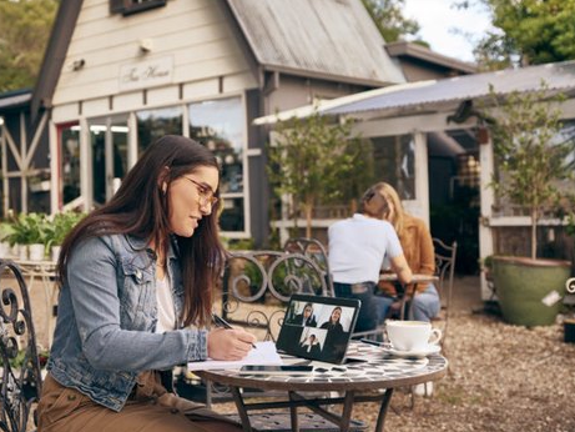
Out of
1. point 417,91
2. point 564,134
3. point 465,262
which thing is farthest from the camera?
point 465,262

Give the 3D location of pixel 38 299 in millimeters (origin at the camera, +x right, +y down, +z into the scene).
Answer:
(-3598, 1197, 12084)

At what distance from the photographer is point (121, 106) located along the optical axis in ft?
48.2

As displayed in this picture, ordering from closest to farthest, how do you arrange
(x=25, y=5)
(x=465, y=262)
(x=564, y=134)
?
(x=564, y=134) < (x=465, y=262) < (x=25, y=5)

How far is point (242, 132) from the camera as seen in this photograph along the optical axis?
12816 millimetres

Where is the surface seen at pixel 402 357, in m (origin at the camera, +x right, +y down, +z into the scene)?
(0.37, 0.46, 2.69)

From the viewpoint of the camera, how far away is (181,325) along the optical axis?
274 centimetres

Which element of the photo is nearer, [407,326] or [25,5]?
[407,326]

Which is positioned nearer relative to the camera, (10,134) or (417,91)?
(417,91)

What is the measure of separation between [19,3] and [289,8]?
53.4 feet

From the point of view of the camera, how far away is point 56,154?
1609 cm

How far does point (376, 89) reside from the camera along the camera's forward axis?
46.6 ft

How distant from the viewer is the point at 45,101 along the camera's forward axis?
1583 centimetres

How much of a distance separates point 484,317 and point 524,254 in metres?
0.97

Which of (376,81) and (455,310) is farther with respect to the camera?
(376,81)

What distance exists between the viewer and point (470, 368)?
6.89 meters

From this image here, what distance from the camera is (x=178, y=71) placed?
537 inches

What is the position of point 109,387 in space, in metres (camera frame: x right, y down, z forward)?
(-0.51, 0.49, 2.40)

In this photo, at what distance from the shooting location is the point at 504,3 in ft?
63.4

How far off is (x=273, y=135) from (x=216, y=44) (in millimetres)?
1929

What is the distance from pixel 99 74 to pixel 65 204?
2645 mm

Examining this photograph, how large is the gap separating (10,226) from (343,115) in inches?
234

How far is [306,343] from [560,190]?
7987 mm
